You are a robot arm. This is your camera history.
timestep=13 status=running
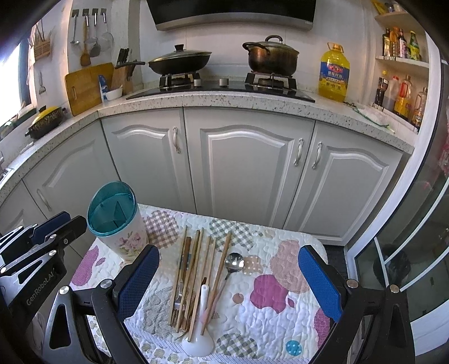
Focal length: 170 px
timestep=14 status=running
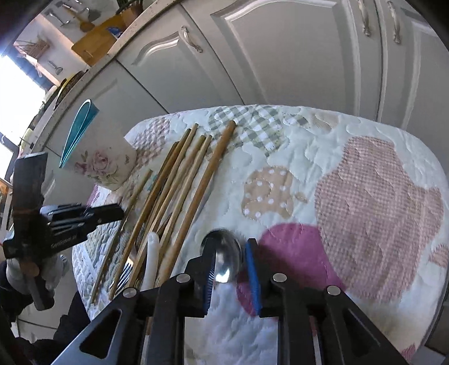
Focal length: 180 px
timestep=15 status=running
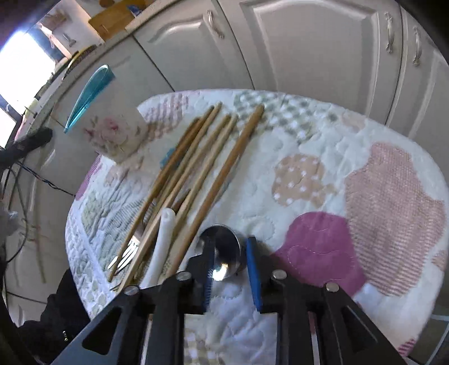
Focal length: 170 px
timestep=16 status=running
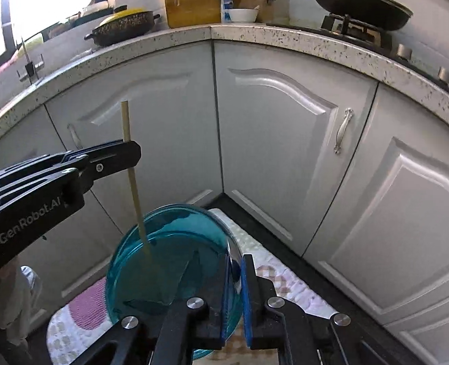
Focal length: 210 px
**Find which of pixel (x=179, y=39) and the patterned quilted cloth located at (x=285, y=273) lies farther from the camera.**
pixel (x=179, y=39)

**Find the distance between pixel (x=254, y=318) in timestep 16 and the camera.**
6.6 cm

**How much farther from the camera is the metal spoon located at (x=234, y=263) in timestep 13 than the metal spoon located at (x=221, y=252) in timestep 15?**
23.2 cm

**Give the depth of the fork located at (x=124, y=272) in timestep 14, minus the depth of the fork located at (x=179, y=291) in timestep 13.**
-12.7 cm

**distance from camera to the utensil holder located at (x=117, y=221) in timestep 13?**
30.3 cm

